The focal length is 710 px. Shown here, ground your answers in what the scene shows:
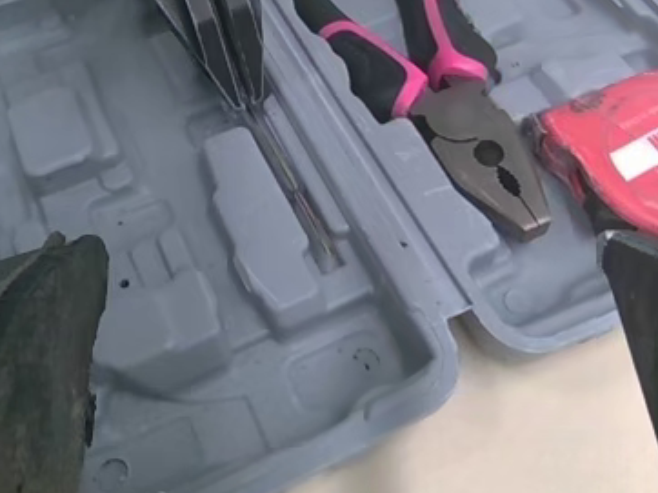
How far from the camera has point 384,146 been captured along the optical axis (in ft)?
0.690

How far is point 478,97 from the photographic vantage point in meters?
0.223

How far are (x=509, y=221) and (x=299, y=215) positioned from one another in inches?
2.41

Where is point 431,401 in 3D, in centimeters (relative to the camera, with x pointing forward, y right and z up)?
(18.0, 2.5, -3.8)

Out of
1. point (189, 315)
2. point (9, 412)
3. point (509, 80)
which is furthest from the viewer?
point (509, 80)

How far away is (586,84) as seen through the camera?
0.803 feet

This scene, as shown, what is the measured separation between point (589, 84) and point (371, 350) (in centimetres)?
12.5

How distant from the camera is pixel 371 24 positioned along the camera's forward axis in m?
0.250

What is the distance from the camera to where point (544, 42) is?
0.828 ft

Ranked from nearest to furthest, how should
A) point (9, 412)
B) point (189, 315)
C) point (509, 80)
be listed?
point (9, 412), point (189, 315), point (509, 80)

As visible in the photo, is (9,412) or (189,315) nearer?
(9,412)

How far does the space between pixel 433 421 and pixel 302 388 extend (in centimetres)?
3.9

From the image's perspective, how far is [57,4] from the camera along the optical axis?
0.809 feet

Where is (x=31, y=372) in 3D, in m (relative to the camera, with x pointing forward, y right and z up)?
(0.072, -0.030, -0.013)

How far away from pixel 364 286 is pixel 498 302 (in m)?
0.040

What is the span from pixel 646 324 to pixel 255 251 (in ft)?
0.406

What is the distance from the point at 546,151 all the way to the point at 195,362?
124 millimetres

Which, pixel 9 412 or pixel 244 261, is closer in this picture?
pixel 9 412

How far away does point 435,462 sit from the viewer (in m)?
0.198

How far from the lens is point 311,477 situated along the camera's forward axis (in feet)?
0.582

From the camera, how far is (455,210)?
0.663ft

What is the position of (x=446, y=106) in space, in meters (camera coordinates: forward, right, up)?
(0.220, 0.036, 0.044)
